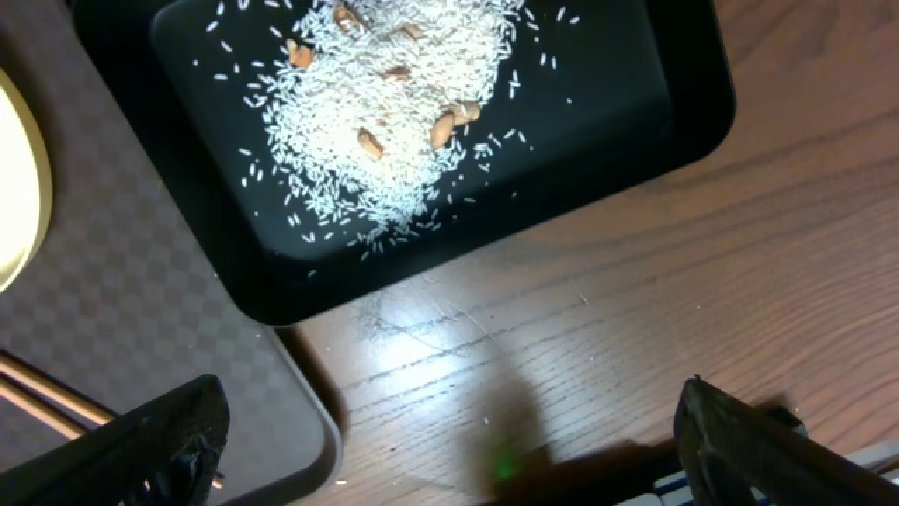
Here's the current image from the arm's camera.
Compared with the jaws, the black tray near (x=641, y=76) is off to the right.
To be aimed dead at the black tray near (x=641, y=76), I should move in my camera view up.
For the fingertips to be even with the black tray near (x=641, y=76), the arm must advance 20 cm.
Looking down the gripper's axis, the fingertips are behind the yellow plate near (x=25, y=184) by 18 cm.
